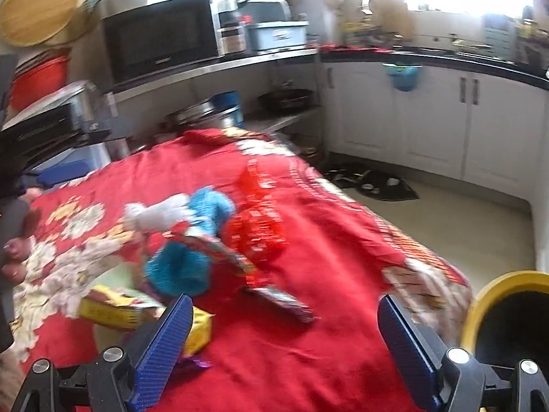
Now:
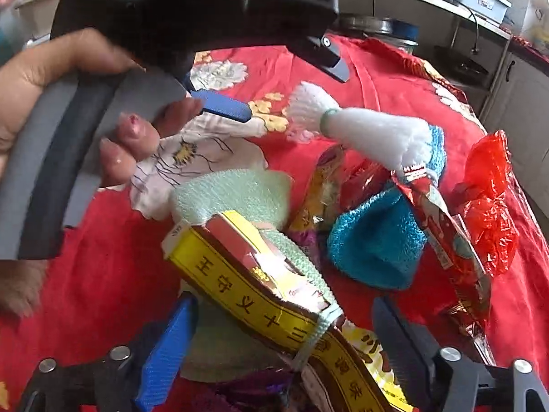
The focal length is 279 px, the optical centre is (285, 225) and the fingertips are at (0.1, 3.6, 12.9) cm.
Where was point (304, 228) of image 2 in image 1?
[142, 282]
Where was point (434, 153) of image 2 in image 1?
[198, 205]
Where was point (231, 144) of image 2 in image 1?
[105, 261]
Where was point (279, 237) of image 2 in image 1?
[129, 291]
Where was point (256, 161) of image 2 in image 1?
[118, 264]
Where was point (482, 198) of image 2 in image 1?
[243, 211]
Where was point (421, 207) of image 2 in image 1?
[185, 241]
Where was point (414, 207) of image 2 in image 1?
[184, 243]
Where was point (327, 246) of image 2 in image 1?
[154, 285]
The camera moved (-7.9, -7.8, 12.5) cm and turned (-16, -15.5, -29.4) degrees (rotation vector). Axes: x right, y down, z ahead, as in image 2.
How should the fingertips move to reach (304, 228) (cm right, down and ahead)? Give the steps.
In image 1: (142, 282)
Lens distortion: noticeable, but triangulation still works here
With the camera's turn undone = (142, 282) rotated by (16, 15.5, 29.4) degrees = (234, 151)
Parallax in y = 151 - 228 = -77 px
Pixels from centre = 151 - 225 = -74 px
Depth = (focal length · move down - pixels from centre · move ahead) / parallax = (279 · (-7.8) - (-74) · 12.5) / (-77) = (-2176.2 - (-925)) / (-77) = -1251.2 / (-77) = 16.2 cm
Right of the camera = (x - centre x) · depth / focal length = (304 - 285) · 16.2 / 279 = 1.1 cm
Down from the camera = (y - centre y) · depth / focal length = (228 - 225) · 16.2 / 279 = 0.2 cm
Offset = (right, down, depth) - fingertips = (1.1, 0.2, 16.2) - (0.1, 3.6, 12.9) = (1.0, -3.4, 3.3) cm
Is that point where the fingertips would close? no
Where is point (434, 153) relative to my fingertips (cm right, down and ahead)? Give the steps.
In image 1: (198, 205)
Lens distortion: too large to triangulate
Depth by eye ≈ 17.7 cm
Right of the camera ≈ 10.9 cm
Down from the camera ≈ -5.3 cm
Offset = (right, down, depth) - fingertips = (10.9, -5.3, 17.7) - (0.1, 3.6, 12.9) = (10.8, -8.9, 4.8) cm
Is that point where the fingertips would close? no
